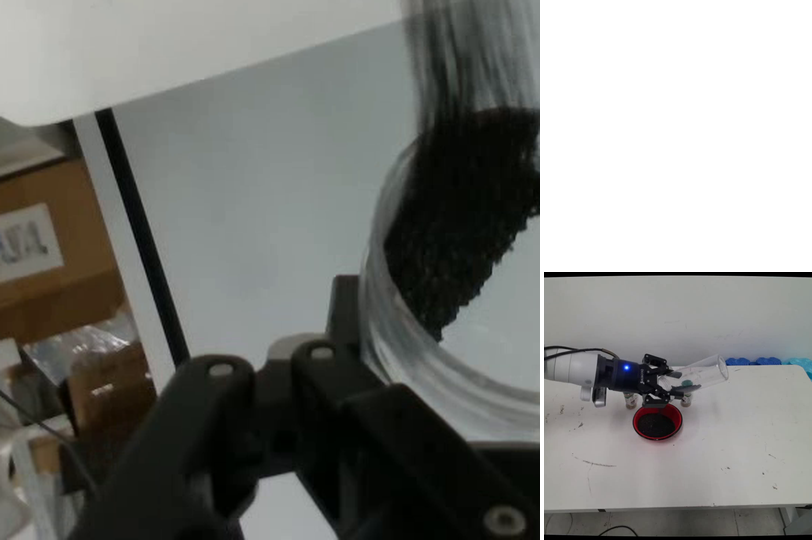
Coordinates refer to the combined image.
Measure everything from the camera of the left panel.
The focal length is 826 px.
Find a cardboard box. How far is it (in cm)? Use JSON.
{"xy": [16, 246], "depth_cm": 118.0}
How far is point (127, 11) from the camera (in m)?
0.52
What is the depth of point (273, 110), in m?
1.03
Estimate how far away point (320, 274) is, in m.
1.02
